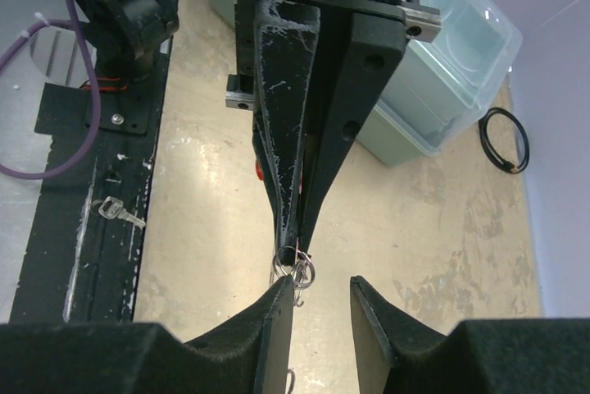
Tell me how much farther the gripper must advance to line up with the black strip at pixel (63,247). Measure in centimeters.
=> Approx. 15 cm.
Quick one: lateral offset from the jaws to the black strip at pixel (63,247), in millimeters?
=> 294 mm to the left, more or less.
